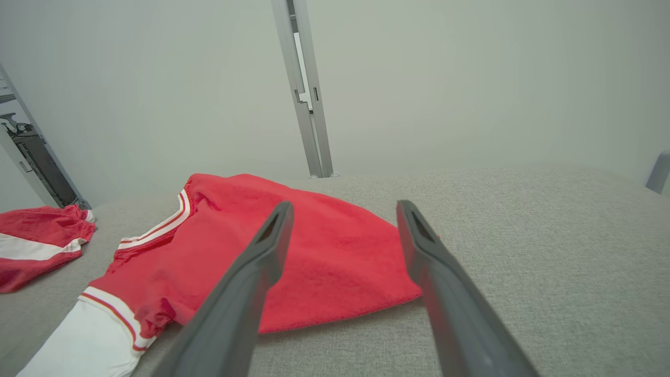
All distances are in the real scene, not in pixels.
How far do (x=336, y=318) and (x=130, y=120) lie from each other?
0.96 meters

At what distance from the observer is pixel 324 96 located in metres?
0.71

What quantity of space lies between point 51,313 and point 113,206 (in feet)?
1.00

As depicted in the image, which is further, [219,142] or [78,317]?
[219,142]

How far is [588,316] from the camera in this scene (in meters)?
0.19

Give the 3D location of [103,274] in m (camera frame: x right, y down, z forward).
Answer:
(-0.299, 0.114, 0.324)

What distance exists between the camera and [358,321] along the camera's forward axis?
22.0cm

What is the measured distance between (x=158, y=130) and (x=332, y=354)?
35.31 inches

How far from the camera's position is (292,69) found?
27.15 inches

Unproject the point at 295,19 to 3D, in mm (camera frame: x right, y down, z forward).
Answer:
(-98, -422, 641)

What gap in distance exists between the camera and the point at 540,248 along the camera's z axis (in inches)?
10.23

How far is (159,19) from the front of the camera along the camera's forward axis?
2.198 feet

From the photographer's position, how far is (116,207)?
52.6 centimetres

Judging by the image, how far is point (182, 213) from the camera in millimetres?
378

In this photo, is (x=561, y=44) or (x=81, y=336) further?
(x=561, y=44)

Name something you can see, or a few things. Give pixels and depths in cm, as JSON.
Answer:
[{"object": "shirt", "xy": [339, 262], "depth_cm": 23.2}]

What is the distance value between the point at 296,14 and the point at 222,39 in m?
0.21
